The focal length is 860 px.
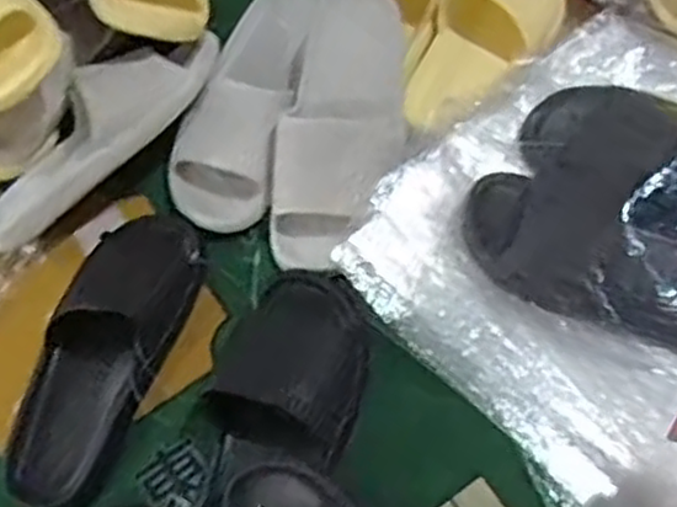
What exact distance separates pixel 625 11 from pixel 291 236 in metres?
0.375

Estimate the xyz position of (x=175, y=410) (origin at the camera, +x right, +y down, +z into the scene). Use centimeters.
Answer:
(-12.3, 12.1, 66.6)

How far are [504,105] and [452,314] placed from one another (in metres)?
0.194

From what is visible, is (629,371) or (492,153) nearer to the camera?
(629,371)

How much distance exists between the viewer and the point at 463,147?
72.0 centimetres

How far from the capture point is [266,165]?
0.732 m

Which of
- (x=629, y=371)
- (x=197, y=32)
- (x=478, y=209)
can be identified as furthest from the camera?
(x=197, y=32)

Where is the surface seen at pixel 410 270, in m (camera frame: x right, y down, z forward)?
(0.058, 0.014, 0.679)

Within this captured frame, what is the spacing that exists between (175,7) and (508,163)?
0.315 m

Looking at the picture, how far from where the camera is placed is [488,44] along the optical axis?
0.779m

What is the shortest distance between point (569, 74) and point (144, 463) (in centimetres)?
48.3

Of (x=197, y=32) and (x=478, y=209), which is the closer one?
(x=478, y=209)

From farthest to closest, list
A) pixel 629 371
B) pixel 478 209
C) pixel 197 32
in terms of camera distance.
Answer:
pixel 197 32 > pixel 478 209 > pixel 629 371

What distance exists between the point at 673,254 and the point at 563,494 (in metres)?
0.198

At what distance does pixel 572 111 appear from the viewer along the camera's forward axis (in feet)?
2.282

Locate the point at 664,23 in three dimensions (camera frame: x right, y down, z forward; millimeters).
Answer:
(297, -208, 770)

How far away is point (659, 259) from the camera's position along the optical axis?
62.2 cm

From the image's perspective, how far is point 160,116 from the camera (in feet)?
2.465

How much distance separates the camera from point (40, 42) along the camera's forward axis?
2.418 feet

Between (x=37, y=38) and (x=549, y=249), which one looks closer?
(x=549, y=249)

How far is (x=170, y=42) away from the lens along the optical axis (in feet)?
2.494

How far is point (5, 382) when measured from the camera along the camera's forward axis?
2.390 feet
